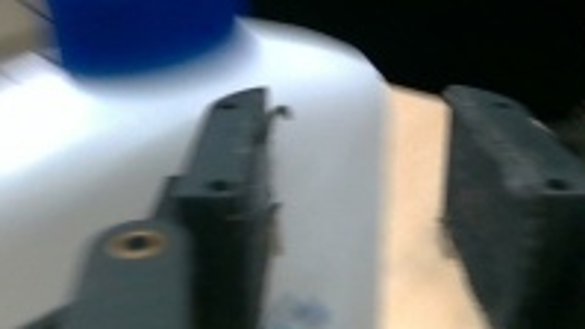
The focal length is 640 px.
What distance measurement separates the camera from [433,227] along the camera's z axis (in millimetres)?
446

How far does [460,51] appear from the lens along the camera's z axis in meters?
1.257

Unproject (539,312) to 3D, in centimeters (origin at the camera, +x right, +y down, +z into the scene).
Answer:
(3.1, 1.8, 8.1)

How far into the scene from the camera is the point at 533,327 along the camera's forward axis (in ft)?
0.268

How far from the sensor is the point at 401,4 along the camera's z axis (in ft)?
4.233

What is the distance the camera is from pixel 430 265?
418 mm

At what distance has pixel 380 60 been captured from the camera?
1388mm

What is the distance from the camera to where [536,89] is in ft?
3.917

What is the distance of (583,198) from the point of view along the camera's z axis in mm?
75

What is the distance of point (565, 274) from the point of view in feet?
0.257
